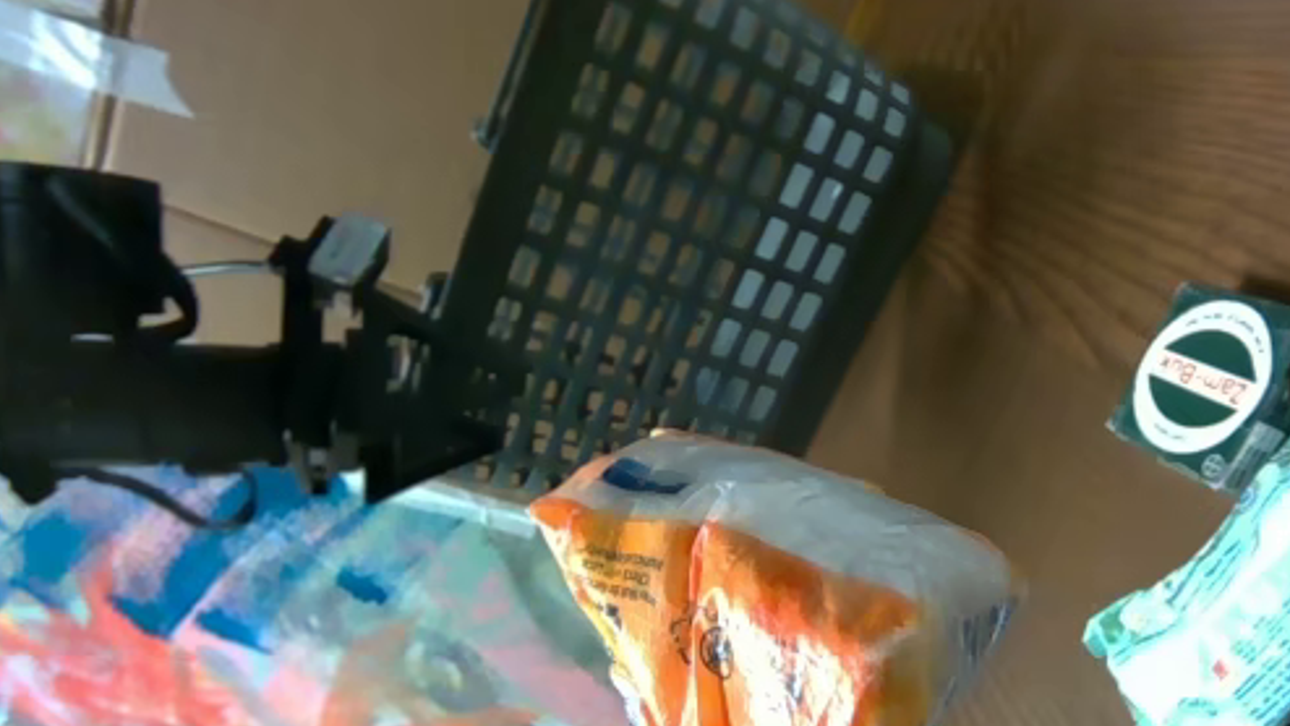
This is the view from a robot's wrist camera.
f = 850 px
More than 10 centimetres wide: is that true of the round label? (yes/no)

No

